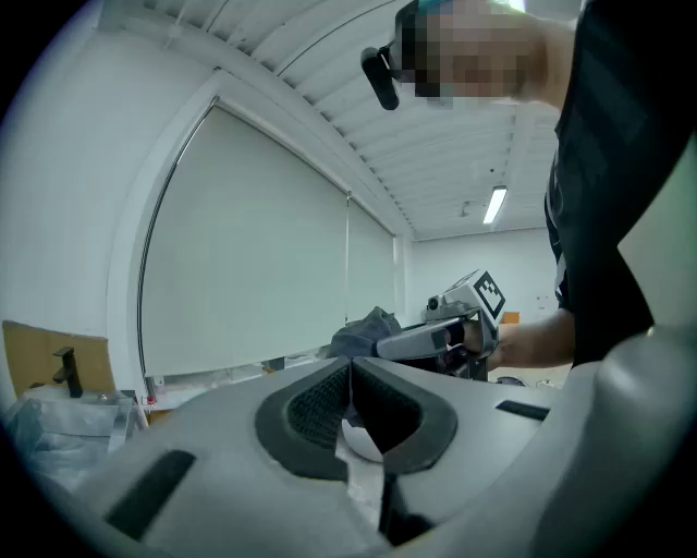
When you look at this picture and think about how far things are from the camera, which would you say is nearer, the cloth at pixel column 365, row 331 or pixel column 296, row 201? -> the cloth at pixel column 365, row 331
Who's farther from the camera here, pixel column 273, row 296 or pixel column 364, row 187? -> pixel column 364, row 187
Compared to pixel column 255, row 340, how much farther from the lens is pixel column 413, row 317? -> 2.4 metres
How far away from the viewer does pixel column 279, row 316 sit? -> 1.1 metres
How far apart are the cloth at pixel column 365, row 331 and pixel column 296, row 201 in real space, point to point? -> 1.5 metres
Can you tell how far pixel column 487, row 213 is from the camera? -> 2.4 metres
